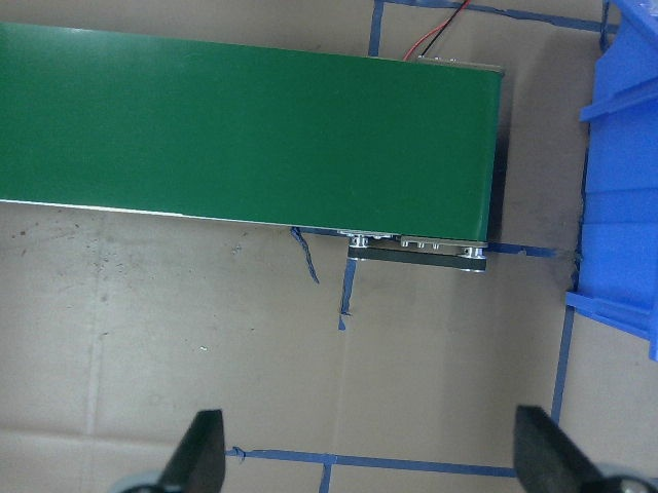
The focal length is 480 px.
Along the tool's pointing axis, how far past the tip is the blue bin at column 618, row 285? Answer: 0.272 m.
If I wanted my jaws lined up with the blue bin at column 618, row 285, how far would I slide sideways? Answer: 0.246 m to the right.
